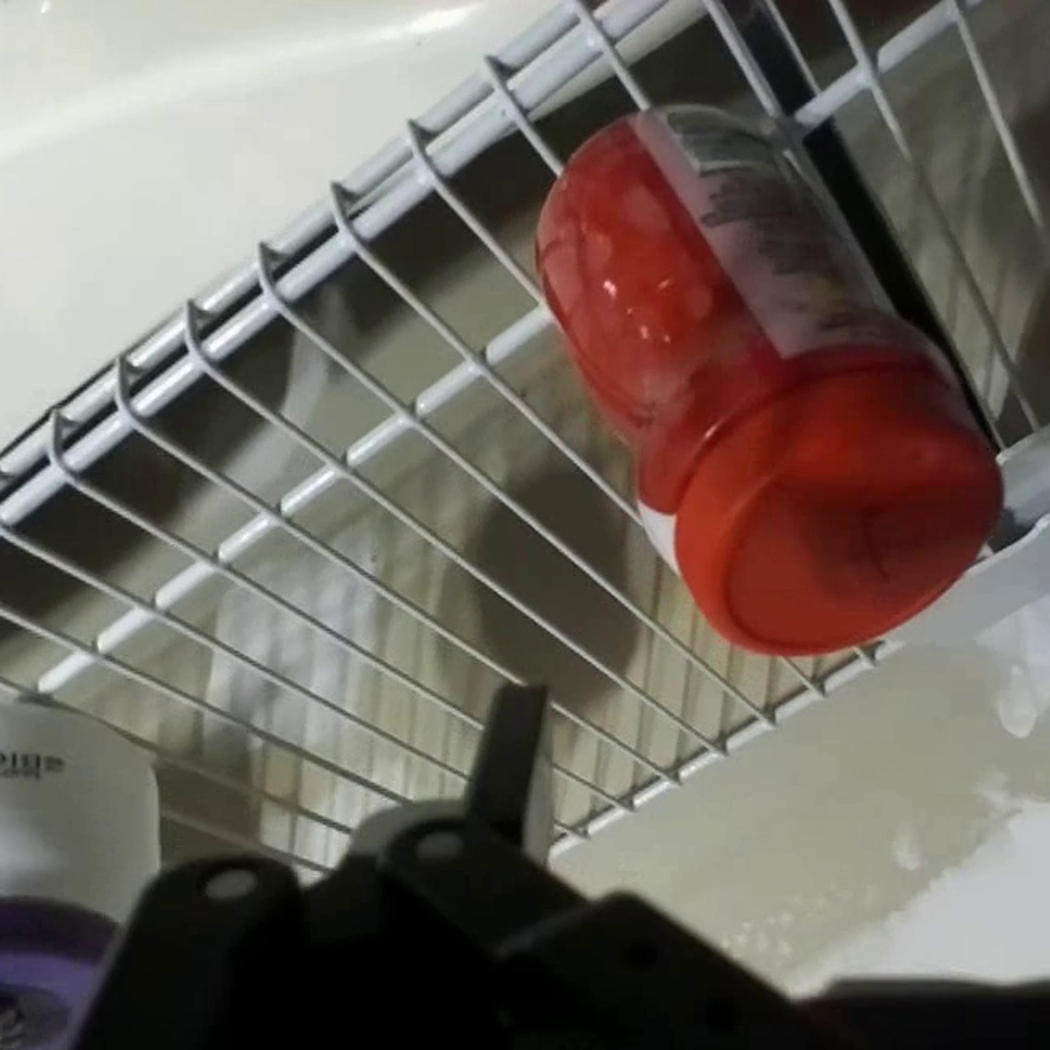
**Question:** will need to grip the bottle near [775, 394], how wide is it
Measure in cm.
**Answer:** 6.1cm, roughly.

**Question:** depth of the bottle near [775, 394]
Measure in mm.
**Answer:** Approximately 214mm.

